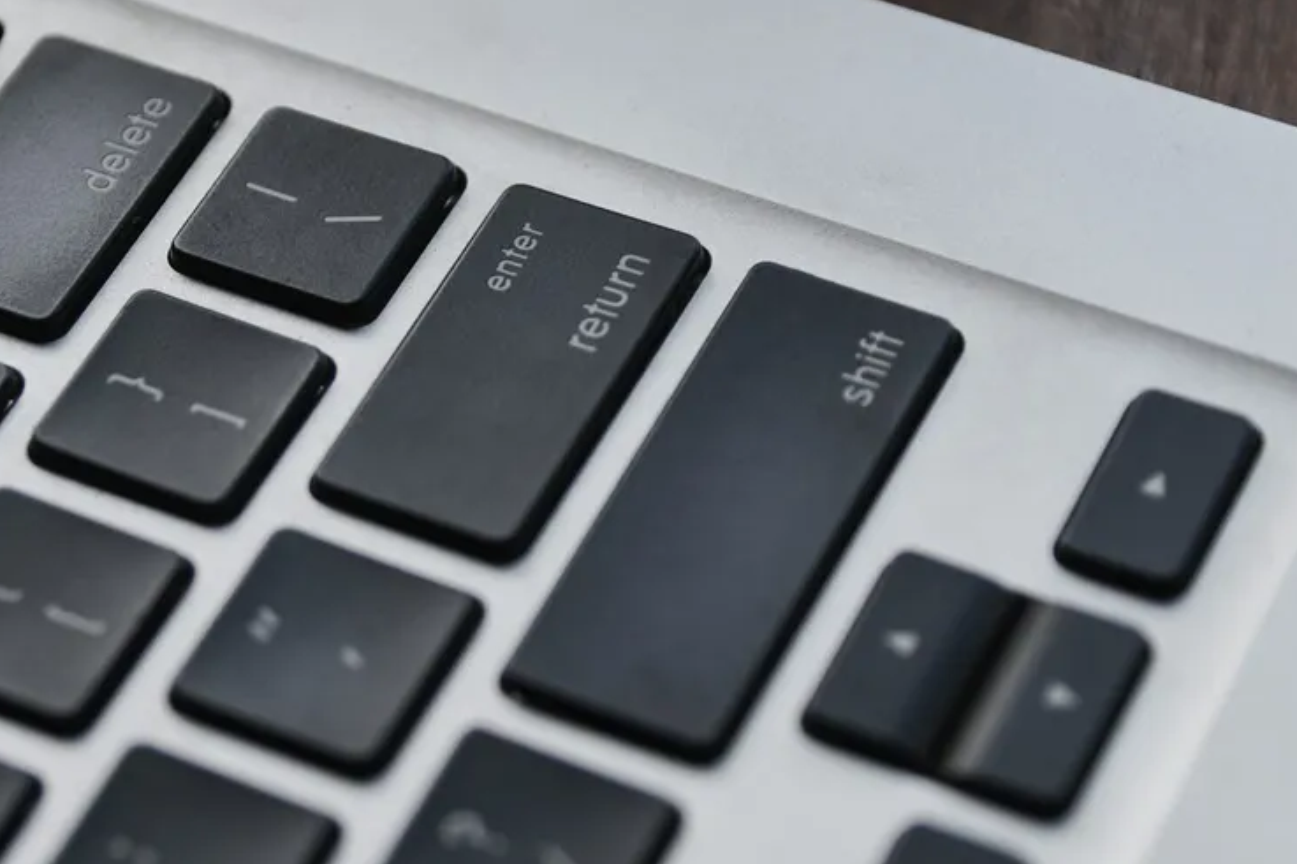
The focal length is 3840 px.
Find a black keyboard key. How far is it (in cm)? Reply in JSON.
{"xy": [731, 514], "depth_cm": 25.4}
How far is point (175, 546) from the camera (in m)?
0.256
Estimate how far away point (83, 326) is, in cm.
26.6
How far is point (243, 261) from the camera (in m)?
0.266
